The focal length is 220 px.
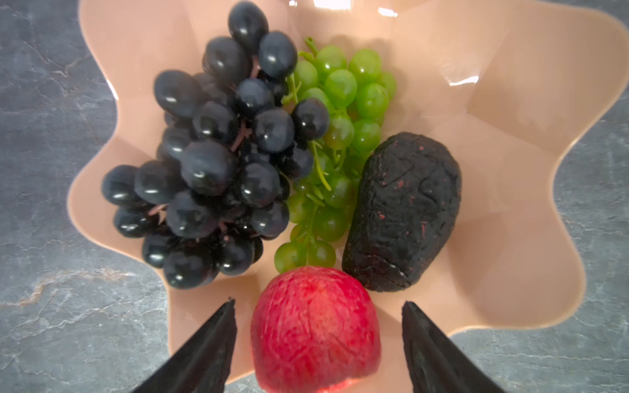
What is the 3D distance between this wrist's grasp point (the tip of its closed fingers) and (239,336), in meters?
0.060

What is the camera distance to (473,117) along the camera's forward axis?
0.128 metres

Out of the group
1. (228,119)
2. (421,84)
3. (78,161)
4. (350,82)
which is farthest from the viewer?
(78,161)

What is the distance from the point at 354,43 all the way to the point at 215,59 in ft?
0.297

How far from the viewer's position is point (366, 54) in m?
0.123

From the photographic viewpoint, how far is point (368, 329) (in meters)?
0.089

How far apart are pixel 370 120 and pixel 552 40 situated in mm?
83

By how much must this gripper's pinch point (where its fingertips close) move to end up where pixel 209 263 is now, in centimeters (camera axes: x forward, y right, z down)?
(0.2, -4.6, -2.0)

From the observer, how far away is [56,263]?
194mm

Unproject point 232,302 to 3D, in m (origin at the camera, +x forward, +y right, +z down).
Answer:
(0.095, -0.036, 0.045)

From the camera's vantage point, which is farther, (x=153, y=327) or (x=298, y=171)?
(x=153, y=327)

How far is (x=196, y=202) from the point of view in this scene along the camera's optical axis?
3.21 inches

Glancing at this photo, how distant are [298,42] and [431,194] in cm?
12.3

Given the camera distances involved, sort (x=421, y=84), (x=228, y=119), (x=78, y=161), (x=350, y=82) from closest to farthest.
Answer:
(x=228, y=119) < (x=350, y=82) < (x=421, y=84) < (x=78, y=161)

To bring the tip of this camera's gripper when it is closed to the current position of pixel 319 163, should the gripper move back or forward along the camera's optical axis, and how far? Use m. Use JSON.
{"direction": "forward", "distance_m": 0.024}

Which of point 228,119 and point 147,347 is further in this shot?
point 147,347

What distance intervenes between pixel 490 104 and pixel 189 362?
0.169 m

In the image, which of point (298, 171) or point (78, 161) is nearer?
point (298, 171)

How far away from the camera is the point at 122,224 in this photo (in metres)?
0.104

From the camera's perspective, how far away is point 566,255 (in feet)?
0.313

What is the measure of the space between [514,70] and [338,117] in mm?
89

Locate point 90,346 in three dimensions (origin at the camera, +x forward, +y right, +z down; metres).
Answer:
(0.195, -0.201, 0.130)

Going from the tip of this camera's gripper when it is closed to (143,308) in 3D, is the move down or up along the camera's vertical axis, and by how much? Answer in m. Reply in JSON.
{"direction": "down", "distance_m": 0.045}

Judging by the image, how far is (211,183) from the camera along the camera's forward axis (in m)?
0.078

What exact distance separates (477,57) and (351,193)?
0.314 feet

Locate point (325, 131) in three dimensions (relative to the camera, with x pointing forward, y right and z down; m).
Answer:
(0.102, 0.004, -0.025)

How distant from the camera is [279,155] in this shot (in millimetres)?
101
